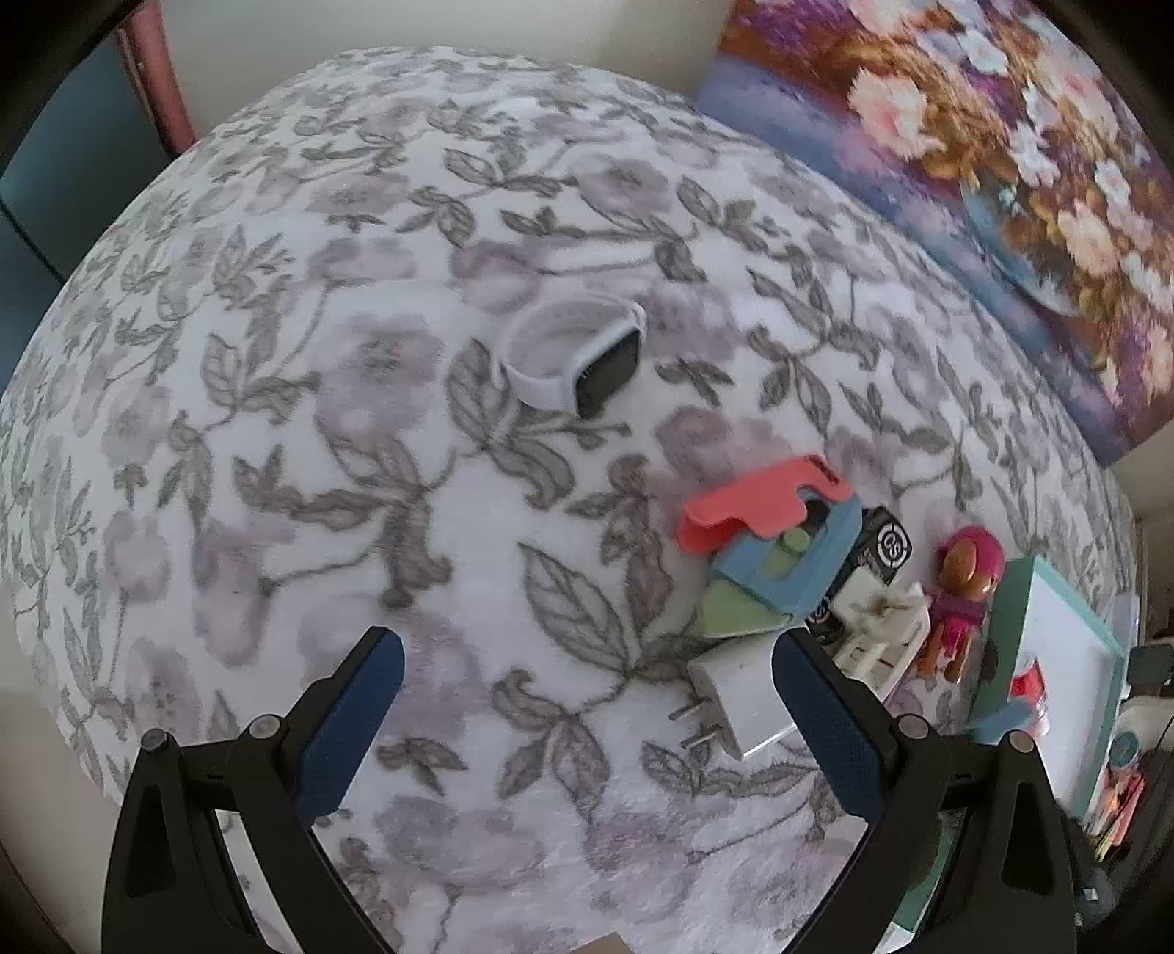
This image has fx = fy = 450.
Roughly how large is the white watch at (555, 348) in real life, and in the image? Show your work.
Actual span ≈ 5.7 cm
Edges: (499, 337), (638, 365)
Apparent span = √((638 - 499)² + (365 - 337)²) = 142 px
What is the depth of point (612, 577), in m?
0.168
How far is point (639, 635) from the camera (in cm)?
16.3
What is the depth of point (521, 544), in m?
0.167
